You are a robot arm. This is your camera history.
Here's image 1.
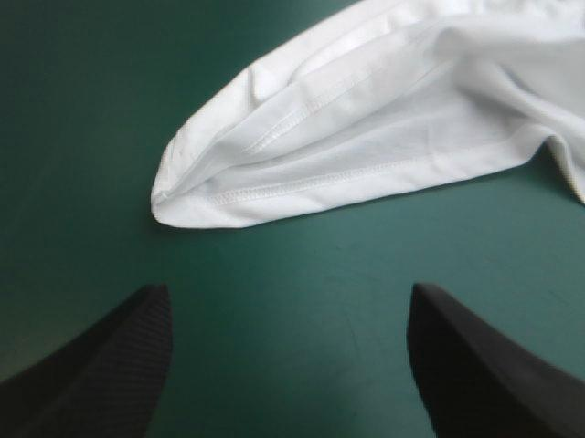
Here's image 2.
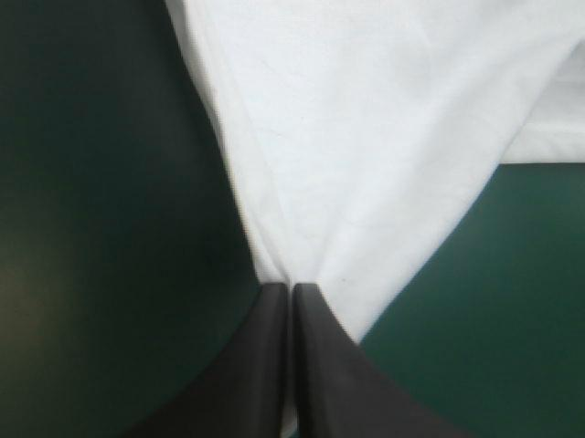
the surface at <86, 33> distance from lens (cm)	20.3
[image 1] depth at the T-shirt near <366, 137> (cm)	24.6
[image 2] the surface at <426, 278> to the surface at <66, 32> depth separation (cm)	3.1
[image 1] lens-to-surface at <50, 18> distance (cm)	28.9
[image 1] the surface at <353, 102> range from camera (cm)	24.1
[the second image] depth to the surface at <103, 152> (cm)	20.5
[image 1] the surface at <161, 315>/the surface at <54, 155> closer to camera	surface at <161, 315>
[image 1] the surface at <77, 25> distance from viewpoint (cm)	28.7
